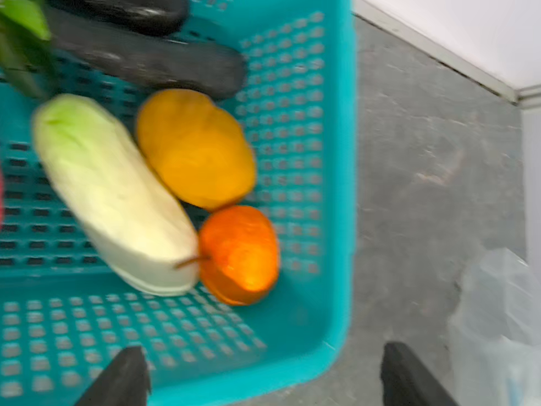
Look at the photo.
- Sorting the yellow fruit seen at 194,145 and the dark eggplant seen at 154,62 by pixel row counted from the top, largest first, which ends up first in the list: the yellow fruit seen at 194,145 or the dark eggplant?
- the yellow fruit
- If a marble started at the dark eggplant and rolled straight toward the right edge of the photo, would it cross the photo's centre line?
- yes
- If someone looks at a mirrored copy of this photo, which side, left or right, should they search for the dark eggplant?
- right
